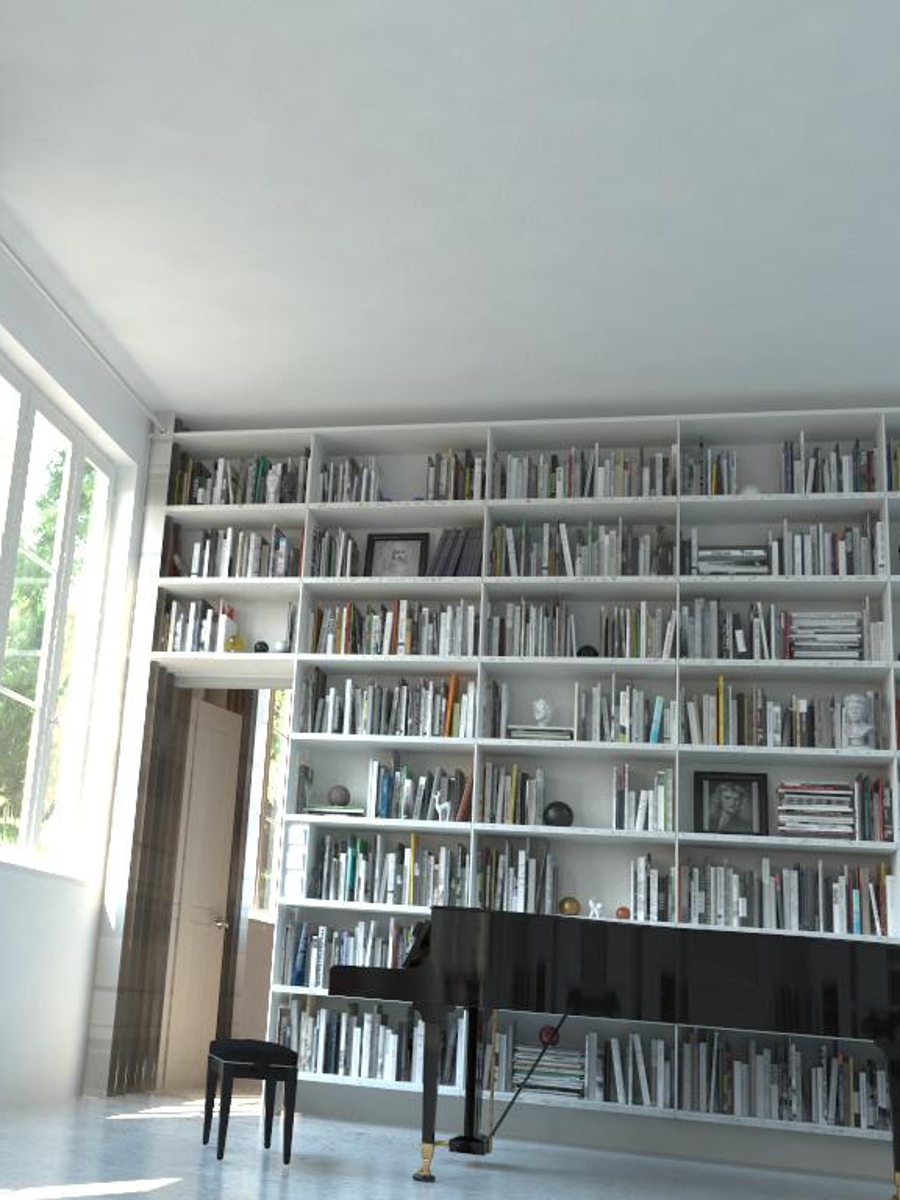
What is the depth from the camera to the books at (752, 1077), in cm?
558.2
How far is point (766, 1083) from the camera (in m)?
5.55
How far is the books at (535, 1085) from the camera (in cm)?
577.5
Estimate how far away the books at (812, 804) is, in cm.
578.5
